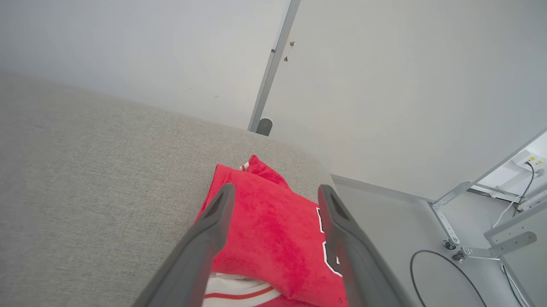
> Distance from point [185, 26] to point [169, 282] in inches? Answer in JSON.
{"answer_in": 20.6}
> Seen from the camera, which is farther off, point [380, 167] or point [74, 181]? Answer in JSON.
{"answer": "point [380, 167]"}
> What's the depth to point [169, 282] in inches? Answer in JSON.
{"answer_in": 2.4}
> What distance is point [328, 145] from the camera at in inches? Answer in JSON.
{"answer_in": 29.4}
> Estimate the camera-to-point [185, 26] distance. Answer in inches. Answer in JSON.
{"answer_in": 17.1}
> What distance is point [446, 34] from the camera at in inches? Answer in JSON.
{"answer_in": 20.5}
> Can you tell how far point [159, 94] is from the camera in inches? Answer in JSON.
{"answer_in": 20.9}
